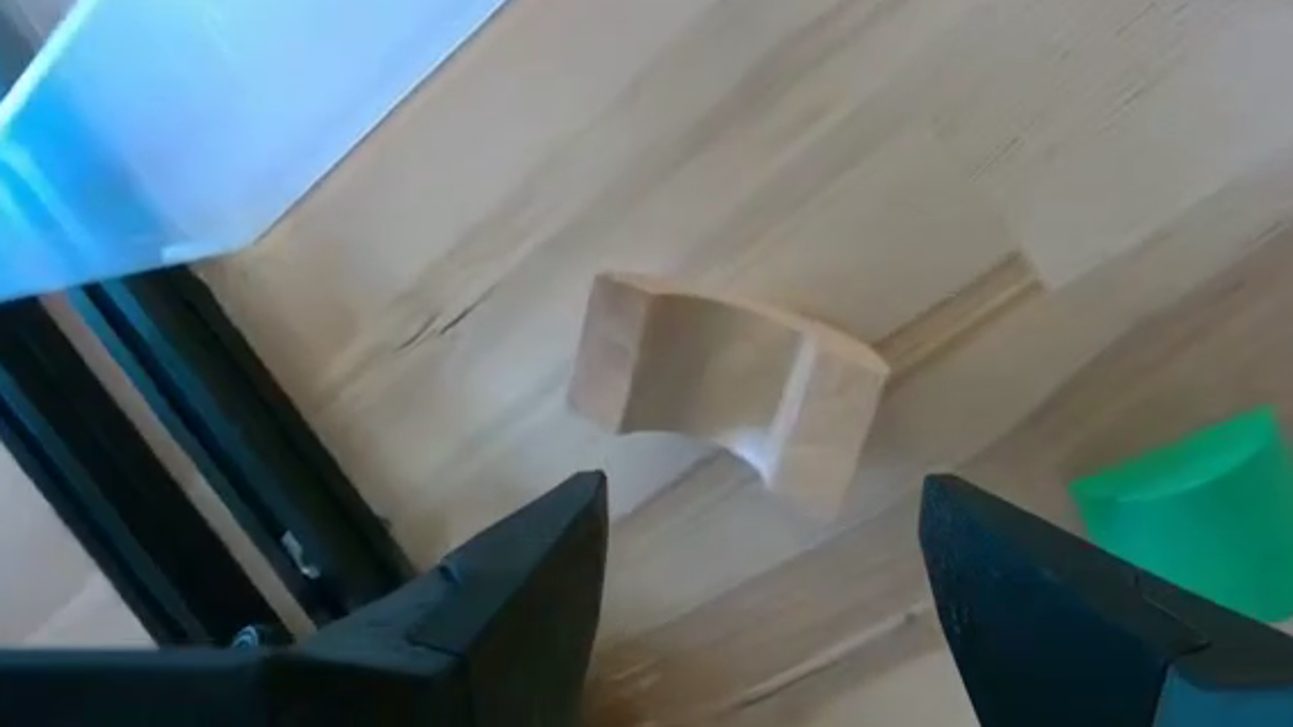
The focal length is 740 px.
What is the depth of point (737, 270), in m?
0.16
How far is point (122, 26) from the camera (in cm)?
10.1
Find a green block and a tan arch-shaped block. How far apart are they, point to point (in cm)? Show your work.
Green block: at (1202, 511), depth ≈ 13.4 cm
Tan arch-shaped block: at (717, 368), depth ≈ 15.4 cm
Gap across the image ≈ 9.3 cm
Depth gap = 15.4 − 13.4 = 2.0 cm
Distance = √(gap across the image² + depth gap²) = √(9.3² + 2.0²) = 9.5 cm
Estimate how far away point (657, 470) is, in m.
0.18
